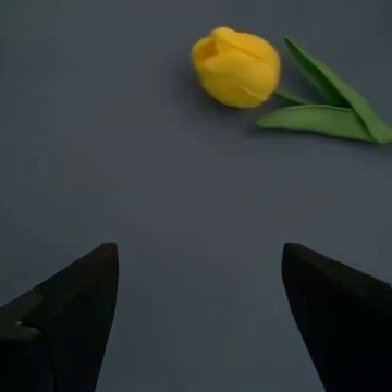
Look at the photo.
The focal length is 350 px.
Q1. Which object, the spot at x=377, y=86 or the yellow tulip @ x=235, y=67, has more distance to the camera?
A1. the spot at x=377, y=86

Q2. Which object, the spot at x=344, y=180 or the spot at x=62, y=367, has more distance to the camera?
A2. the spot at x=344, y=180

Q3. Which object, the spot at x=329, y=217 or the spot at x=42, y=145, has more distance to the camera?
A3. the spot at x=329, y=217

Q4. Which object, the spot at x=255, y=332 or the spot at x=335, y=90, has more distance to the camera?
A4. the spot at x=335, y=90

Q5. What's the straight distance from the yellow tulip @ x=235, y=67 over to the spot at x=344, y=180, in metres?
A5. 0.11 m

